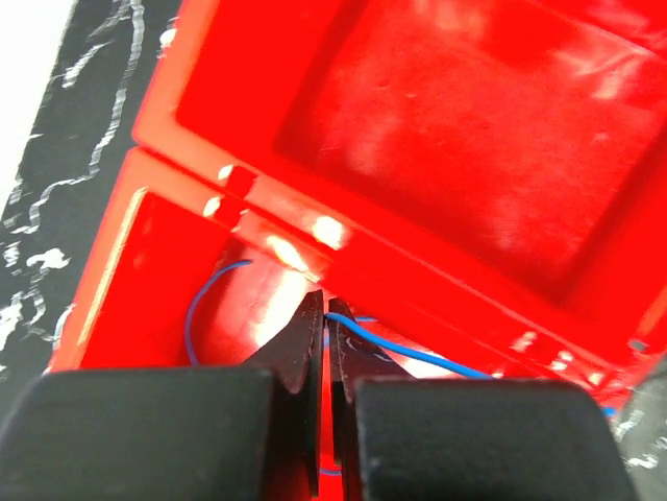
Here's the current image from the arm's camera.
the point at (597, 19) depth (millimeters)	150
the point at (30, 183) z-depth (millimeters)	213
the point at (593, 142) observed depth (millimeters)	160
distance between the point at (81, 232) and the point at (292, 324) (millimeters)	159
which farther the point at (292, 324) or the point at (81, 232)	point at (81, 232)
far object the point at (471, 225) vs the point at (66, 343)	point at (471, 225)
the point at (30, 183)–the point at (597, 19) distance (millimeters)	272
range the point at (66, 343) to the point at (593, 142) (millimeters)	206
